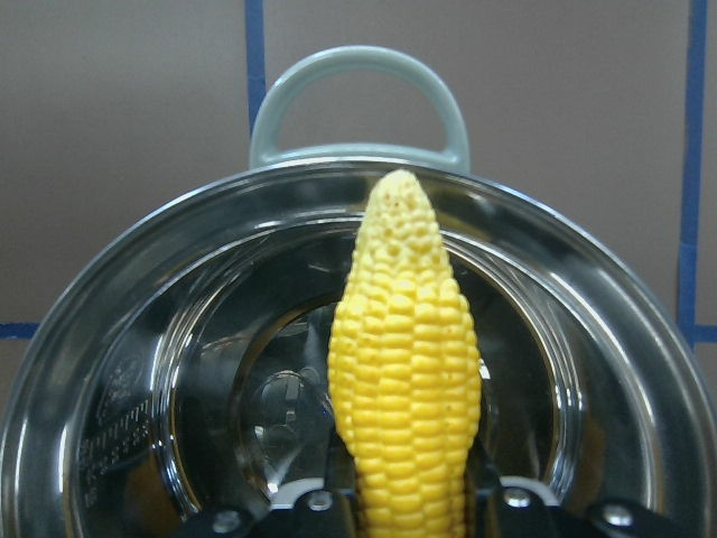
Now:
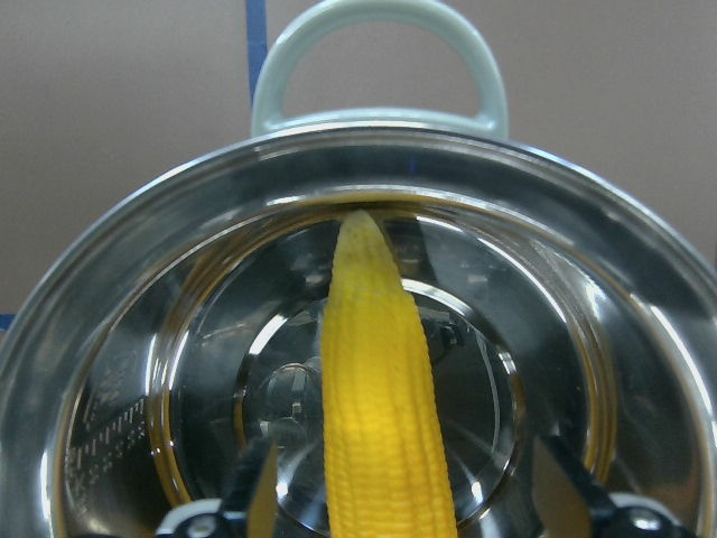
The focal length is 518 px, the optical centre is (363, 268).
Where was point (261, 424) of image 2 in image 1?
[256, 428]
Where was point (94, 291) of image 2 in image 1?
[108, 302]
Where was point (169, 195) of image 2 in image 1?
[180, 217]
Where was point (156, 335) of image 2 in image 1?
[160, 342]
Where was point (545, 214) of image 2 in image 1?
[512, 240]
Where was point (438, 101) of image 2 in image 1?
[426, 134]
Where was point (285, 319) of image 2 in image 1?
[278, 329]
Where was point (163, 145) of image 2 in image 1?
[168, 169]
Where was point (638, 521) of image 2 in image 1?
on the gripper
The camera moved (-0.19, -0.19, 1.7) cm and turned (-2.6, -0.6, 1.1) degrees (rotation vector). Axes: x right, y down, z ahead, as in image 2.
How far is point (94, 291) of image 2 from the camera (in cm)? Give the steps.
Same point in image 1: (108, 302)
Lens distortion: small
Without the rotation = (108, 302) rotated by (2.6, 0.6, -1.1) degrees = (116, 283)
Parallax in x = 116 − 94 = 22 px
Pixels from centre = 116 − 363 = -247 px
Depth = (focal length × move right − pixels from centre × move ahead) / parallax = (518 × (-0.19) − (-247) × 1.7) / 22 = (-98.42 − (-419.9)) / 22 = 321.48 / 22 = 14.6 cm
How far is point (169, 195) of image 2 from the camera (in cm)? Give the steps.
Same point in image 1: (180, 217)
Lens distortion: small
Without the rotation = (180, 217) rotated by (2.6, 0.6, -1.1) degrees = (184, 197)
Parallax in x = 184 − 169 = 15 px
Pixels from centre = 184 − 363 = -179 px
Depth = (focal length × move right − pixels from centre × move ahead) / parallax = (518 × (-0.19) − (-179) × 1.7) / 15 = (-98.42 − (-304.3)) / 15 = 205.88 / 15 = 13.7 cm
